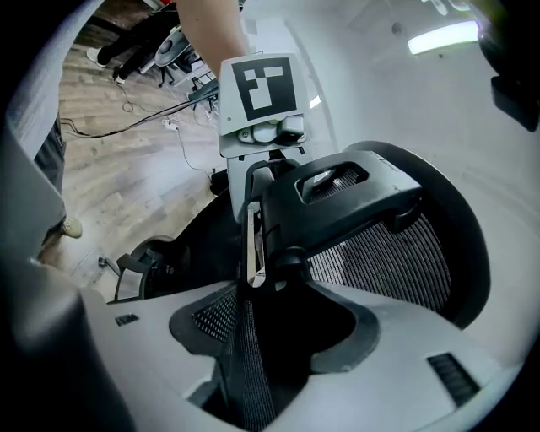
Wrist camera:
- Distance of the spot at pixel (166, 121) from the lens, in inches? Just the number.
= 59.3
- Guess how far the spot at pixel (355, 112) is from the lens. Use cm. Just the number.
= 214.4
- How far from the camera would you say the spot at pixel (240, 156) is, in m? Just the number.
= 0.139
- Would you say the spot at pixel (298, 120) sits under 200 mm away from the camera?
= yes
